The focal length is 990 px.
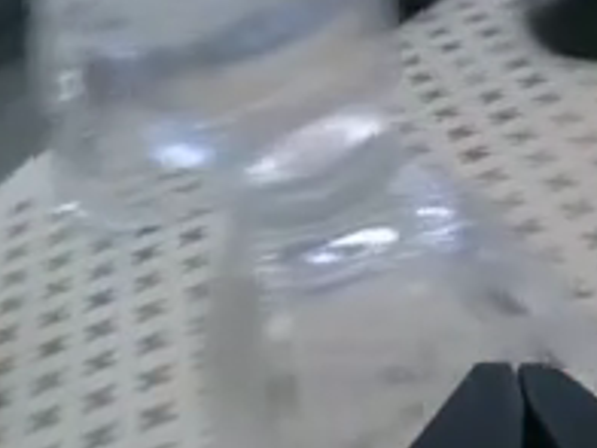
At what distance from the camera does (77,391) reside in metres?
0.208

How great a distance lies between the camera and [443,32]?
0.285 meters

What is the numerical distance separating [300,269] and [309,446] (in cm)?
4.6

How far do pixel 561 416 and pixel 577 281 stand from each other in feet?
0.317

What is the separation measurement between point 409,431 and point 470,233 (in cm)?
5.1

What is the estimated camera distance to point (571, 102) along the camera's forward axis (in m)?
0.231

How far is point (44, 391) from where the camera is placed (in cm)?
21.2

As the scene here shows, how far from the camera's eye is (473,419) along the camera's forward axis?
0.289ft

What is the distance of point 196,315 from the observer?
0.702ft

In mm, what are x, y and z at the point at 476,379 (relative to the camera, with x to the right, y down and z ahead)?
(18, 16, 99)

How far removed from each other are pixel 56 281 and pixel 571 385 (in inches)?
6.72

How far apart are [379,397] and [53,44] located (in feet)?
0.411

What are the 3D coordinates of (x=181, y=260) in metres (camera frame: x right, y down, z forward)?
(-0.026, 0.009, 0.235)

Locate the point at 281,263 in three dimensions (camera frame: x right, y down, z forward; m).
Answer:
(-0.003, 0.008, 0.211)

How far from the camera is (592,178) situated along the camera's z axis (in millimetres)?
204

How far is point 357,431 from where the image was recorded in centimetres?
17.0

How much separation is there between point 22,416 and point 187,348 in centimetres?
3.6

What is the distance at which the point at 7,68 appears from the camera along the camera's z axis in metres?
3.567
